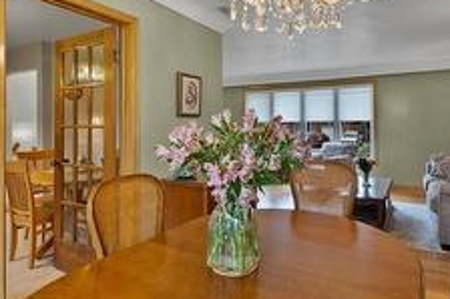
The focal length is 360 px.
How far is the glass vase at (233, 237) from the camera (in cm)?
109.3
